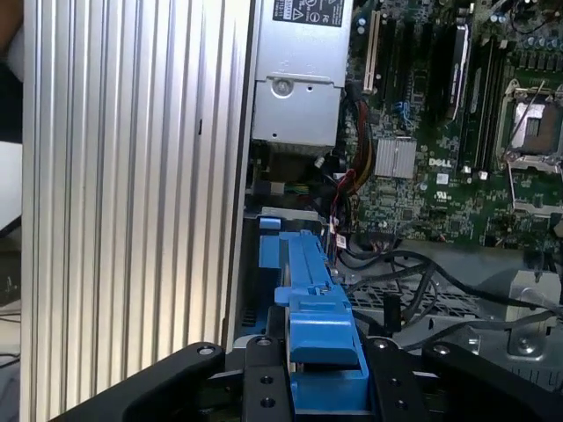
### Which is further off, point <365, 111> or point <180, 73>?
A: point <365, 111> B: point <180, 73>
B

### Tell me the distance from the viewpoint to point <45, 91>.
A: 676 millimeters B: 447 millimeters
B

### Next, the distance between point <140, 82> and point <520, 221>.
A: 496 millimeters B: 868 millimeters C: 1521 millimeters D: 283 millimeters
A

